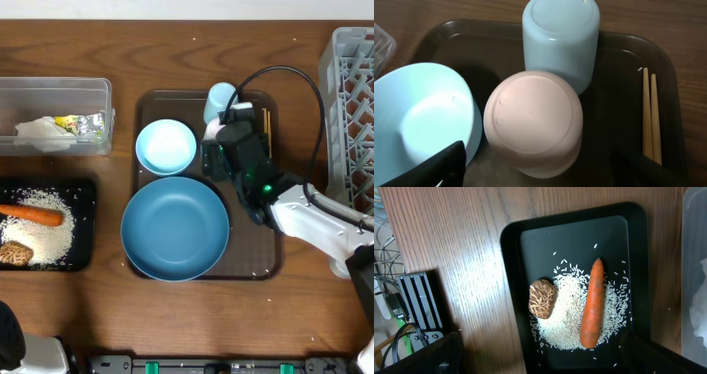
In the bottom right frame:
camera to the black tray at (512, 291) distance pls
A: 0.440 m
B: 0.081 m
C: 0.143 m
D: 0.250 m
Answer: D
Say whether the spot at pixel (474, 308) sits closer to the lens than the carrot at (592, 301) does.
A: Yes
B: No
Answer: B
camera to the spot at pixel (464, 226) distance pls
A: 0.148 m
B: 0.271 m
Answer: B
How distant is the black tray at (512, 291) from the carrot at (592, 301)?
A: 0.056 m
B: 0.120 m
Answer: B
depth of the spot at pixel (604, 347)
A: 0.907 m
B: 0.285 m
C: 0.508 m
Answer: B
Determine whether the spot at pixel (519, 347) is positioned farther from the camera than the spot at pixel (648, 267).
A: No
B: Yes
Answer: B
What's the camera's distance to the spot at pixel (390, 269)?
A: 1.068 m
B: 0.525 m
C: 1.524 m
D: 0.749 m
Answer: A
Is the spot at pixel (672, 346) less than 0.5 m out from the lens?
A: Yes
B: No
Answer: A
